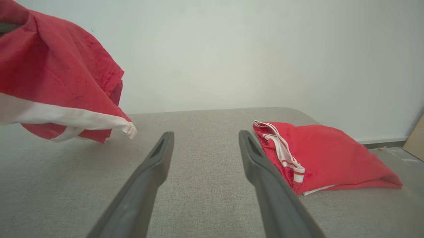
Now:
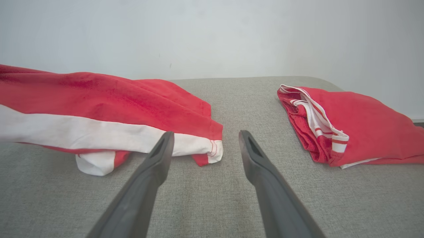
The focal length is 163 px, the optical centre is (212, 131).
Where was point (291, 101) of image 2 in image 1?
[263, 135]
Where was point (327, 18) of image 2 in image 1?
[297, 57]
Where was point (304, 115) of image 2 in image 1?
[273, 147]
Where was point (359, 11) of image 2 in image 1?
[324, 50]
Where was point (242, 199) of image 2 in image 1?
[219, 227]
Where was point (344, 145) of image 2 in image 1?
[302, 176]
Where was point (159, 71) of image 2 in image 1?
[150, 103]
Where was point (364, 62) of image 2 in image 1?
[333, 92]
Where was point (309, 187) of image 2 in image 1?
hidden
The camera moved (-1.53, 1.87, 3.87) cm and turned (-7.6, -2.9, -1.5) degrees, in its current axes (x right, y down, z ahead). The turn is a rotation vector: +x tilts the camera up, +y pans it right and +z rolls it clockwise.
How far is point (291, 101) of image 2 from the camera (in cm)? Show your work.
Same point in image 1: (263, 135)
Lens distortion: small
Corrected for the turn = (263, 135) rotated by (7.6, 2.9, 1.5) degrees = (273, 115)
Shift in x = 273 - 291 = -18 px
Pixels from centre = 273 - 212 = 61 px
Depth = (focal length × move right - pixels from centre × move ahead) / shift = (163 × (-1.53) - 61 × 3.87) / (-18) = (-249.39 - 236.07) / (-18) = -485.46 / (-18) = 27.0 cm
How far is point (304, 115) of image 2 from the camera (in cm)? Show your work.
Same point in image 1: (273, 147)
Lens distortion: small
Corrected for the turn = (273, 147) rotated by (7.6, 2.9, 1.5) degrees = (282, 127)
Shift in x = 282 - 304 = -22 px
Pixels from centre = 282 - 212 = 70 px
Depth = (focal length × move right - pixels from centre × move ahead) / shift = (163 × (-1.53) - 70 × 3.87) / (-22) = (-249.39 - 270.9) / (-22) = -520.29 / (-22) = 23.6 cm
